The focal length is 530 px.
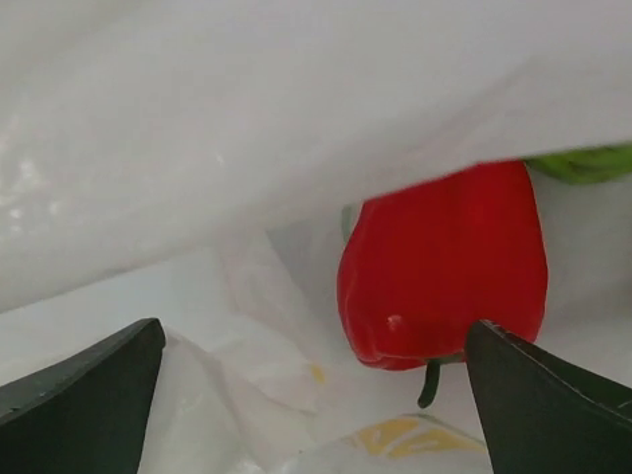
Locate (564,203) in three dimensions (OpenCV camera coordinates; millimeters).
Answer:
(103, -14, 218)

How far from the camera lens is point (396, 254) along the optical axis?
17.8cm

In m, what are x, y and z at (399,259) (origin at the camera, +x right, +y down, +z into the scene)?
(0.028, 0.008, 0.178)

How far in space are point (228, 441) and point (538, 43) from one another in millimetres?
223

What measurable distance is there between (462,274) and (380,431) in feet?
0.308

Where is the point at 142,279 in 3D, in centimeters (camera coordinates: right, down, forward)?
(-8.7, 2.2, 26.4)

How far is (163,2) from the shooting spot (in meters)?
0.275

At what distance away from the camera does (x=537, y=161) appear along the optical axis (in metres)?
0.209

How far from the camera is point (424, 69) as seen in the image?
9.15 inches

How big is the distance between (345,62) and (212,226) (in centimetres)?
9.8

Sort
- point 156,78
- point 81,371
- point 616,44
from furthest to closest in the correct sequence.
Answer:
point 156,78, point 616,44, point 81,371

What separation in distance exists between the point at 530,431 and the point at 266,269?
161mm

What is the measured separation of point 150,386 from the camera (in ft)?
0.459

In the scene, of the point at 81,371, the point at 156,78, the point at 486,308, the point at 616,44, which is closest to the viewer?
the point at 81,371

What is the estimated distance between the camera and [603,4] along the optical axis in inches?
8.67

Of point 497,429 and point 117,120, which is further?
point 117,120

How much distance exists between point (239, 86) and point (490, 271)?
154mm

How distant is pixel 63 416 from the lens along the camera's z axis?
3.61 inches

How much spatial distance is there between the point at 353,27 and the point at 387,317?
0.470 ft

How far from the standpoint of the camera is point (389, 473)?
0.739ft

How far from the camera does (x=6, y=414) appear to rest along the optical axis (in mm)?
81

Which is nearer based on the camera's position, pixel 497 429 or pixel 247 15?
pixel 497 429

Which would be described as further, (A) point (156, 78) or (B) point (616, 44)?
(A) point (156, 78)
